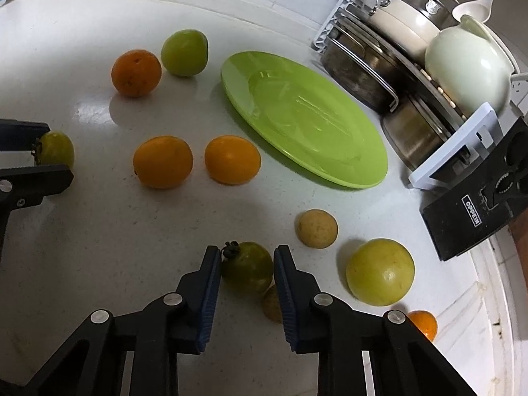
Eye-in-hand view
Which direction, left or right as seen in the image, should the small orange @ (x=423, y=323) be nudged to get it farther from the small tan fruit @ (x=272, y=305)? Right
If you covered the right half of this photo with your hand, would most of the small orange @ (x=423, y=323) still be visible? No
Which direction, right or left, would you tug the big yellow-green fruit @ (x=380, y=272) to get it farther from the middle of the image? Right
